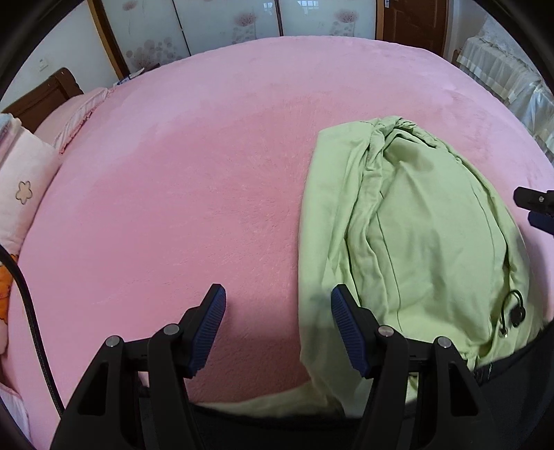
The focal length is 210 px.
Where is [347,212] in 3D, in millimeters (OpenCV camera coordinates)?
(48, -15, 137)

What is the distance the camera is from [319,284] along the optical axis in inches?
4.70

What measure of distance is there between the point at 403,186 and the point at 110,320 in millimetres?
261

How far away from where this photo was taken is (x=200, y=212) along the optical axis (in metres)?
0.167

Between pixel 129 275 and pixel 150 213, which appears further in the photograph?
pixel 150 213

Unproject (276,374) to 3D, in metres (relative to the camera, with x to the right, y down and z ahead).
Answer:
(0.000, 0.080, 0.103)

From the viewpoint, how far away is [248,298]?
128 mm

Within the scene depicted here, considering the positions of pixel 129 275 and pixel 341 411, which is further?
pixel 129 275

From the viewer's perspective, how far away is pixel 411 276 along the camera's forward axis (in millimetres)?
113

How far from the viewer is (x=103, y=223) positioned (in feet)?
0.601

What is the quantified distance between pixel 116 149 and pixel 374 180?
388mm

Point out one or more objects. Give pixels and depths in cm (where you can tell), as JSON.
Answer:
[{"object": "wooden headboard", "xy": [45, 97]}, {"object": "pink bed cover", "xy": [190, 190], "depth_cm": 18.1}, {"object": "toggle", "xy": [512, 311]}, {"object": "light green garment", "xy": [409, 242], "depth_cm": 12.1}, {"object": "black cable", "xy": [27, 311]}]

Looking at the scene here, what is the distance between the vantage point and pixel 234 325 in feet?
0.395

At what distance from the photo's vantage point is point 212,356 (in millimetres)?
112

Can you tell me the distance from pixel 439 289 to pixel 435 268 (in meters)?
0.014

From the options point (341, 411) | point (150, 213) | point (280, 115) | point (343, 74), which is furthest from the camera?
point (343, 74)

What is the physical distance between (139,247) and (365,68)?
1.592 feet

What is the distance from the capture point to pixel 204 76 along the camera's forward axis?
37.4 centimetres
